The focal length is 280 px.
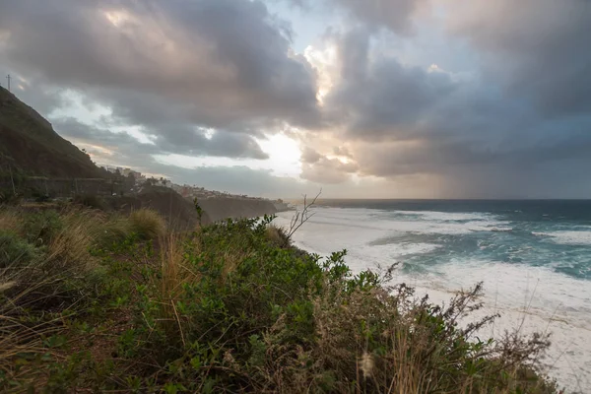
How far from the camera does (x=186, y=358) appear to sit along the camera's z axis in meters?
2.08

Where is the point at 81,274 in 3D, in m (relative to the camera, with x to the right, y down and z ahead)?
(-2.57, 0.93, 3.35)

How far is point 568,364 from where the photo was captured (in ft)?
23.6

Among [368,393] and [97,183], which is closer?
[368,393]

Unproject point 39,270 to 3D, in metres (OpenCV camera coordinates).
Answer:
(-2.86, 0.82, 3.12)

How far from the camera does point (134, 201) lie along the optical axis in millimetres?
25219

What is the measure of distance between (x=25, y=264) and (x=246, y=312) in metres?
2.84

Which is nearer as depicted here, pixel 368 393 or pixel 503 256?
pixel 368 393

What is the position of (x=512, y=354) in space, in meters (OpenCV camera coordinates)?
(1.31, 0.95, 1.69)

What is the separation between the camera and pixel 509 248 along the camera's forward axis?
19.8 m

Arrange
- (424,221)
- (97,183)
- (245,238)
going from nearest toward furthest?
(245,238) → (97,183) → (424,221)

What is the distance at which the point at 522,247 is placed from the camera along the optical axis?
2025 cm

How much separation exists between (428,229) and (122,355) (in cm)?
3303

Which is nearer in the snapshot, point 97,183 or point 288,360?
point 288,360

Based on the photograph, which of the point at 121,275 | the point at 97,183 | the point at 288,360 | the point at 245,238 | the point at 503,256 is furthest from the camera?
the point at 97,183

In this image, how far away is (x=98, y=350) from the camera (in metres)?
2.35

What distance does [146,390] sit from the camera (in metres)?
1.86

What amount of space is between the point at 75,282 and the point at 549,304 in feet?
46.7

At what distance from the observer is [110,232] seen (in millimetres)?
7012

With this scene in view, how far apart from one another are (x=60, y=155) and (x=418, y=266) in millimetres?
36726

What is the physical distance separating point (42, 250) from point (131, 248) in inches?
41.4

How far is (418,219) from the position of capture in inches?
1756

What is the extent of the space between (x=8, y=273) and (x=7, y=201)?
9.66 meters
